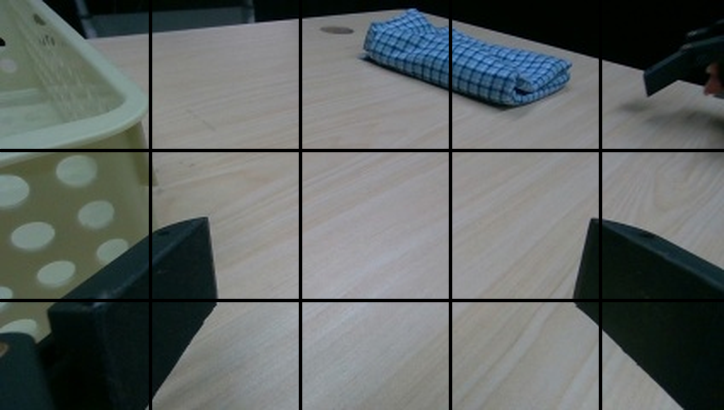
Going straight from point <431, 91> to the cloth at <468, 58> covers 4.5 cm.
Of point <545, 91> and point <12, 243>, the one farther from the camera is point <545, 91>.
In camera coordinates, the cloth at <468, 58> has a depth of 35.3 cm.
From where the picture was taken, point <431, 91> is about 36.6 cm away.
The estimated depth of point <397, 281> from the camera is 16.9 cm.
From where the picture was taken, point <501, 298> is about 16.6 cm away.
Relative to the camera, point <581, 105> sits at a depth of 36.7 cm.
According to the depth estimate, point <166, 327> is 7.3 cm from the camera.
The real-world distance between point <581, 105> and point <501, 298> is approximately 29.2 cm.
